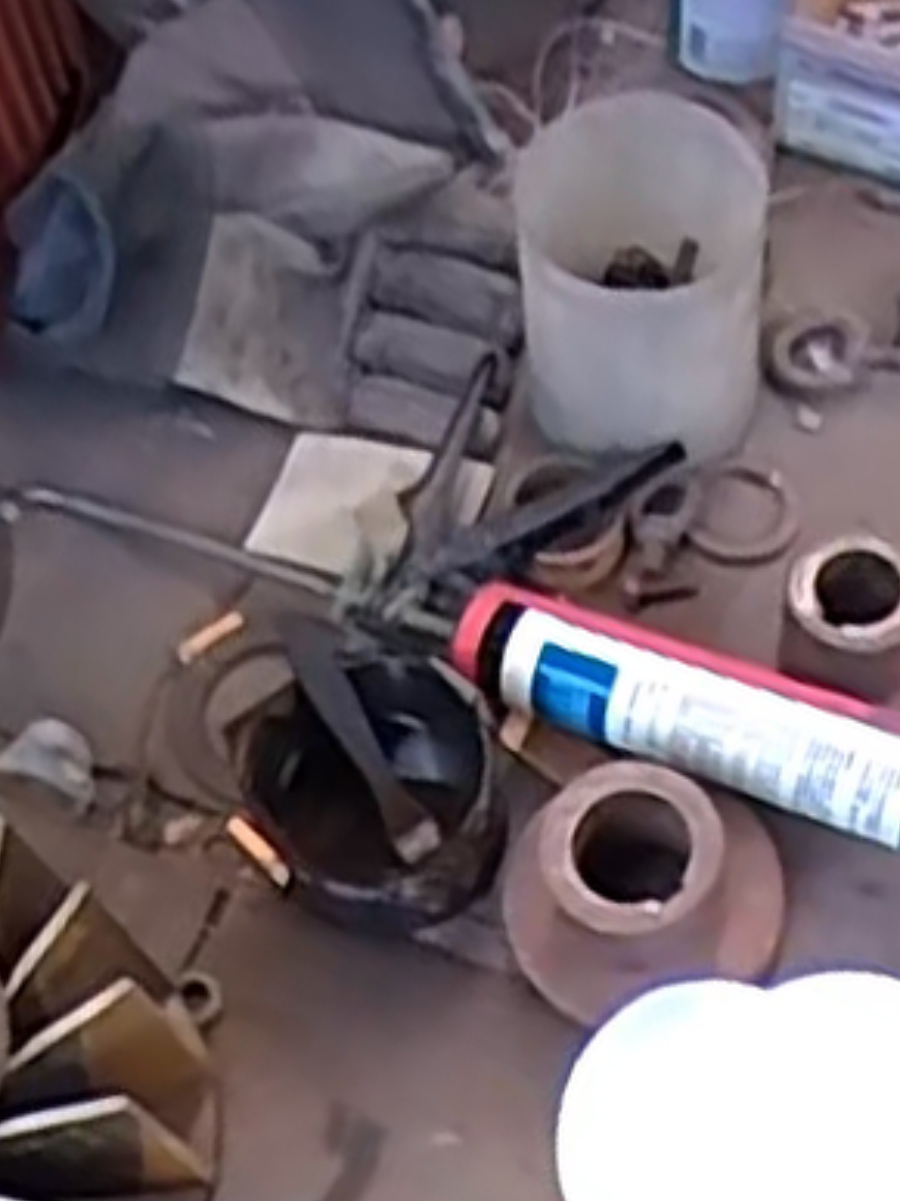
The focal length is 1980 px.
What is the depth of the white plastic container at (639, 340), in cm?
94.6
